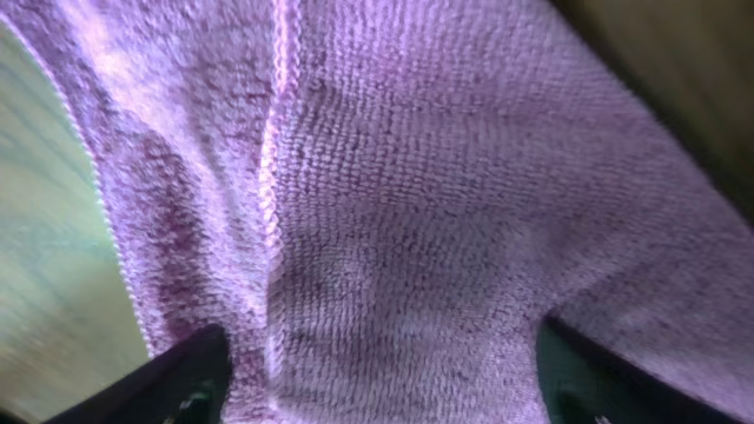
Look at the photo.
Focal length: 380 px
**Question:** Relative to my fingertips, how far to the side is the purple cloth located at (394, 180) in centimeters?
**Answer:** Right 0.5 cm

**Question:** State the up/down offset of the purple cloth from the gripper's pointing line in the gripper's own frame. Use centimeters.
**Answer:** Up 4.3 cm

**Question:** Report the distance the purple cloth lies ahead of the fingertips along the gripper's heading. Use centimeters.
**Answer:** 0.6 cm

